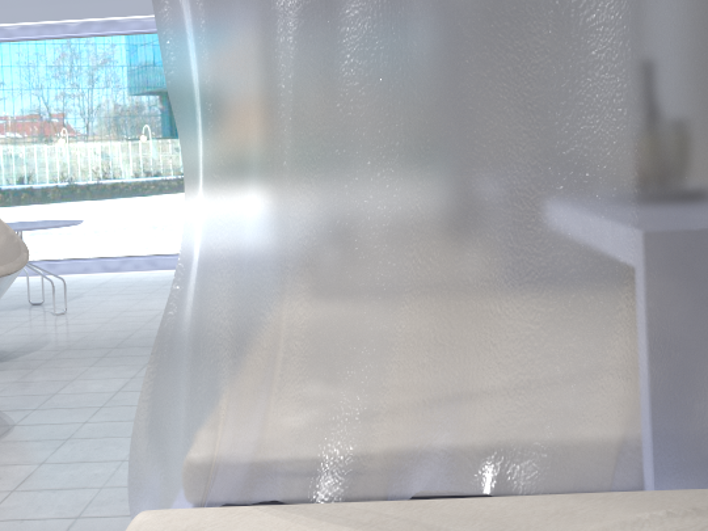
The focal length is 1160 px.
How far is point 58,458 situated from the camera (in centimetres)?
357

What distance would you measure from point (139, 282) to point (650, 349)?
6929mm

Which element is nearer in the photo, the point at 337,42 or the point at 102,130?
the point at 337,42

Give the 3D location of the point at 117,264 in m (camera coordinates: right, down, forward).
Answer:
(-1.89, -0.01, 9.25)

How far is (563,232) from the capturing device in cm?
179

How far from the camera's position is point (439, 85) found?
1756 mm

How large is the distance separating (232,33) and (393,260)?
0.42 metres

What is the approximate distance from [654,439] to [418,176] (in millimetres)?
543

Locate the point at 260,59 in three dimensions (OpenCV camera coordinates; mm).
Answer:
(-145, -319, 1784)

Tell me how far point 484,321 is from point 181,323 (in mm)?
480

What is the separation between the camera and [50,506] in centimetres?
308

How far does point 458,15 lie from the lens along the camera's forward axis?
175cm

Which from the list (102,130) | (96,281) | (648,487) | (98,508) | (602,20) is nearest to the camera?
(602,20)

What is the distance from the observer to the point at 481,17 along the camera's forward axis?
1758 mm

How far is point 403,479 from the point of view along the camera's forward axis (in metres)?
1.81

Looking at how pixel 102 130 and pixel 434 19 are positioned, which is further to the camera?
pixel 102 130

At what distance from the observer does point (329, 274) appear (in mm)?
1815

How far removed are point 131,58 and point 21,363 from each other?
5.95 meters

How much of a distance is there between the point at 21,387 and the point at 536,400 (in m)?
3.32

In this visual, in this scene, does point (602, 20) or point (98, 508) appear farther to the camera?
point (98, 508)

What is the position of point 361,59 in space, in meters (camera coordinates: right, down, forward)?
(0.01, -0.31, 1.76)

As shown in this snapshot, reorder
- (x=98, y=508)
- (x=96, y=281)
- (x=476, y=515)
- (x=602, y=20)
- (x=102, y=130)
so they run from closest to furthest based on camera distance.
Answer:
(x=476, y=515)
(x=602, y=20)
(x=98, y=508)
(x=96, y=281)
(x=102, y=130)

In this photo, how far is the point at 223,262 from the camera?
177 centimetres
